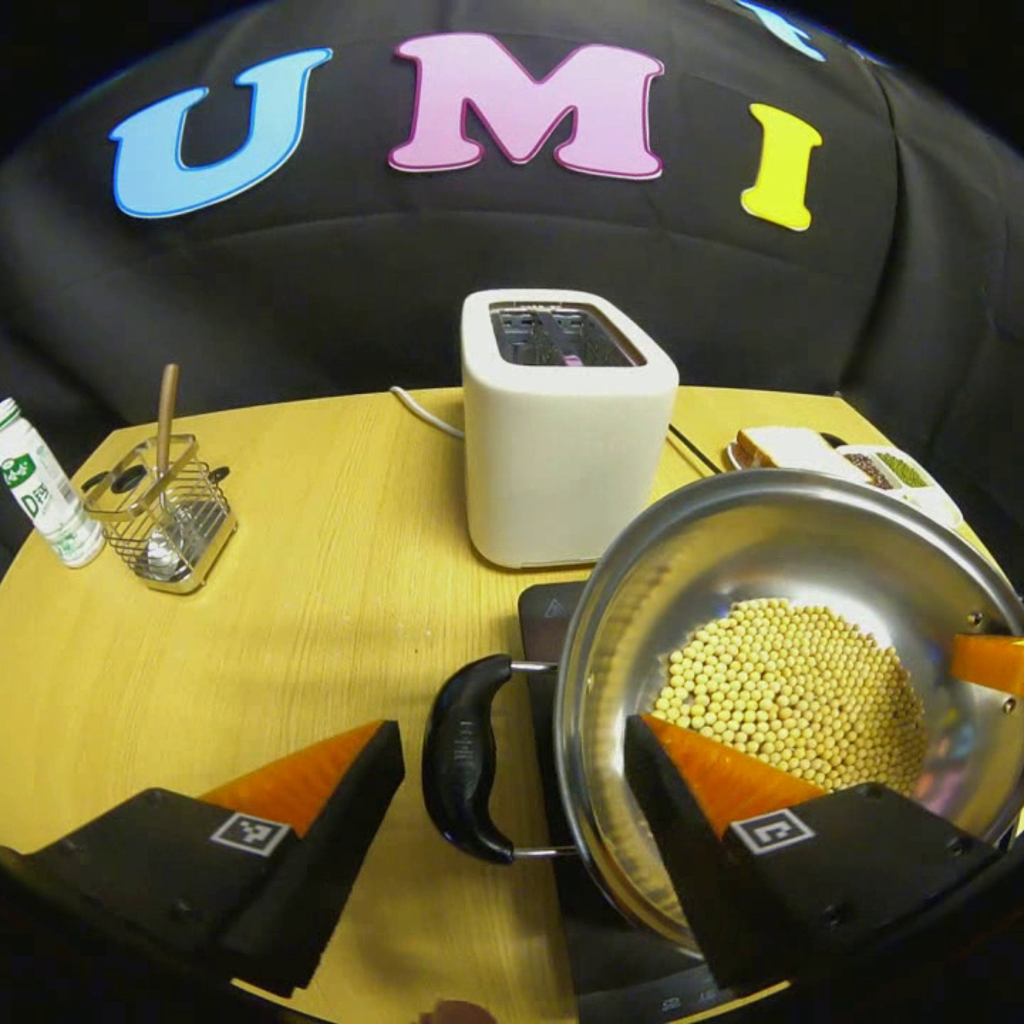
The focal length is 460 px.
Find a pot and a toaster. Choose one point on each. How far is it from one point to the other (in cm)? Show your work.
Pot: at (792, 535), depth ≈ 23.2 cm
Toaster: at (565, 371), depth ≈ 22.6 cm
Gap across the image ≈ 16.4 cm
Depth gap = 23.2 - 22.6 = 0.6 cm
Total distance = sqrt(gap across the image^2 + depth gap^2) = sqrt(16.4^2 + 0.6^2) = 16.4 cm
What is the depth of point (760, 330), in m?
0.699
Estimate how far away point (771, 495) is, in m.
0.216
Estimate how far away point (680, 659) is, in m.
0.220
